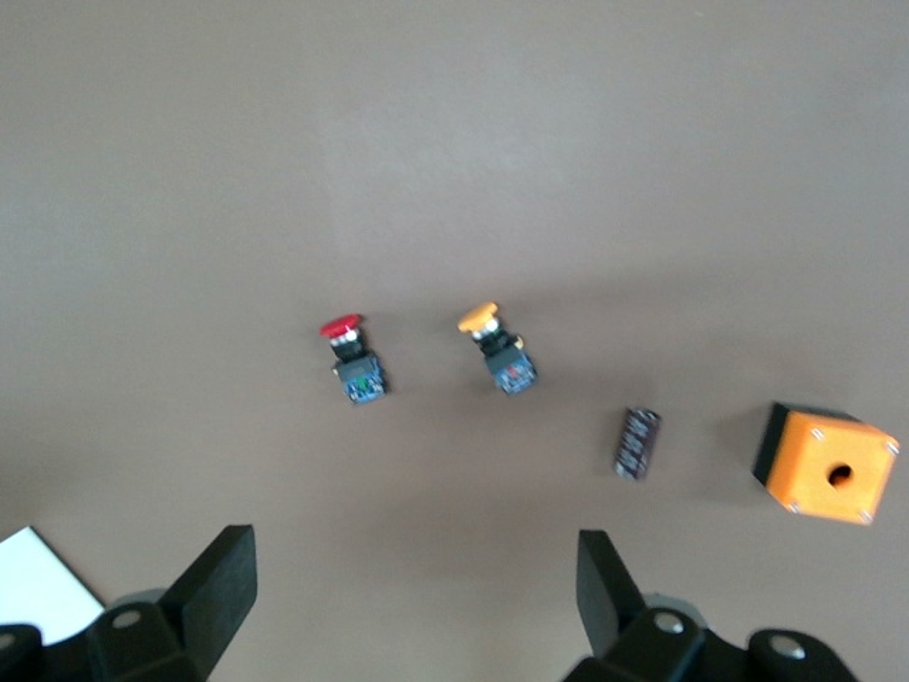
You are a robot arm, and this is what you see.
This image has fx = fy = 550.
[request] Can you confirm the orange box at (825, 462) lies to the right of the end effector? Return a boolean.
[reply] true
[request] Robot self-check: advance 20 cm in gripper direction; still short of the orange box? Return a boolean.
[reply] true
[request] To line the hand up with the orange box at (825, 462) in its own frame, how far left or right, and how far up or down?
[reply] right: 31.9 cm, then down: 7.2 cm
